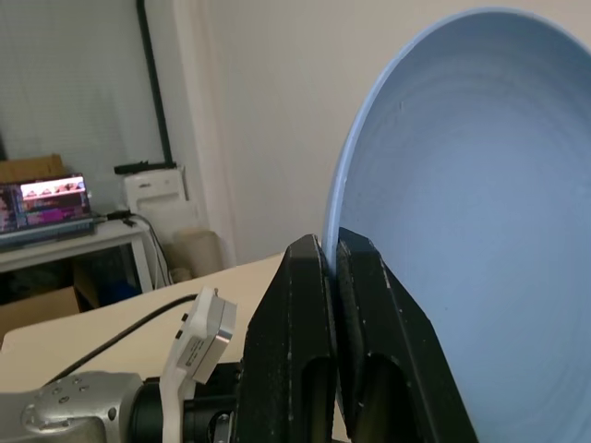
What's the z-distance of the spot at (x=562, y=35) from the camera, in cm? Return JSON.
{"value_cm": 13.8}
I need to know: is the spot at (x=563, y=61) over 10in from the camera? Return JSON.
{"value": false}
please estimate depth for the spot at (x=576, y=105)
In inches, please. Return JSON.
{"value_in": 6.1}
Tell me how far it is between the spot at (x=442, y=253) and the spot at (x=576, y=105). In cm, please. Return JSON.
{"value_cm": 9.4}
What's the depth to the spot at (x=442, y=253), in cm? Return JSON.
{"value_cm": 13.4}
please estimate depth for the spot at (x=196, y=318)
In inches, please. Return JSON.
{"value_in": 8.3}
